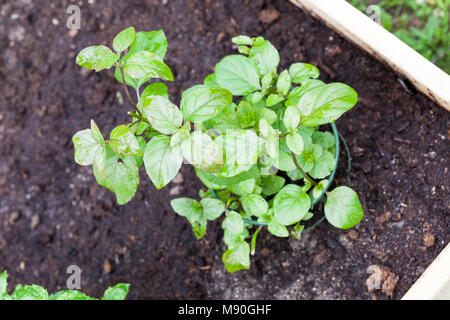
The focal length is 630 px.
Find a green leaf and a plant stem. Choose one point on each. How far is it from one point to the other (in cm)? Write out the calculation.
Green leaf: pixel (228, 179), depth ≈ 65.4 cm
Plant stem: pixel (126, 88), depth ≈ 63.4 cm
Difference in the image plane ≈ 13.8 cm
Depth difference = 65.4 - 63.4 = 2.0 cm
Total distance = sqrt(difference in the image plane^2 + depth difference^2) = sqrt(13.8^2 + 2.0^2) = 13.9 cm
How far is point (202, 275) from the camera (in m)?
0.895
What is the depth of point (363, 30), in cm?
77.9
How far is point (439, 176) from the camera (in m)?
0.779
